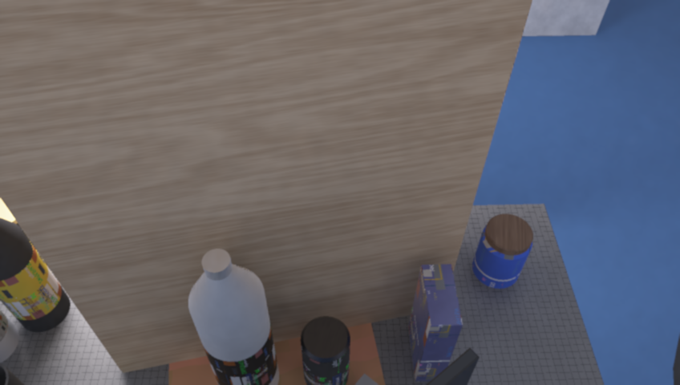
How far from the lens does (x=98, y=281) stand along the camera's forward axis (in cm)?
67.6

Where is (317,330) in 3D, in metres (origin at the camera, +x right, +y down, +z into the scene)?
(-0.029, 0.182, 0.771)

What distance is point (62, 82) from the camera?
466mm

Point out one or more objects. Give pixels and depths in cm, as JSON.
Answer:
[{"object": "can", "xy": [325, 351], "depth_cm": 75.2}, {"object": "box", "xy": [434, 321], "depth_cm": 72.1}, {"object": "bottle", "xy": [233, 322], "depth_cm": 64.6}, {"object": "jar", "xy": [502, 250], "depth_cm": 87.5}]

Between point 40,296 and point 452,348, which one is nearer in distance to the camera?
point 452,348

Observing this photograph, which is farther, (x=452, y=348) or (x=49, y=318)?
(x=49, y=318)

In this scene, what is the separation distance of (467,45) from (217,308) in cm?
37.6

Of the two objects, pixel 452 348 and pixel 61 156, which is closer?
pixel 61 156

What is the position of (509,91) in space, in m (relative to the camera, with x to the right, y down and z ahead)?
(0.641, -0.384, 2.201)

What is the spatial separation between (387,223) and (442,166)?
0.107m

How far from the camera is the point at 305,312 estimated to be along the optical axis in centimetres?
84.1

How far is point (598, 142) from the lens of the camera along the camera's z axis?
6.658 ft

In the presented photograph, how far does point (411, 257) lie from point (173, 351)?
371 mm

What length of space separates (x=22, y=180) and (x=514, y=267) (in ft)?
2.240

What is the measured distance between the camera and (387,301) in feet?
2.855

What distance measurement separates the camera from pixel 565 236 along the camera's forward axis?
1771 millimetres

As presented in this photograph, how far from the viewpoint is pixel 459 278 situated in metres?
0.965

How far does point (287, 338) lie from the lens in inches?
35.02
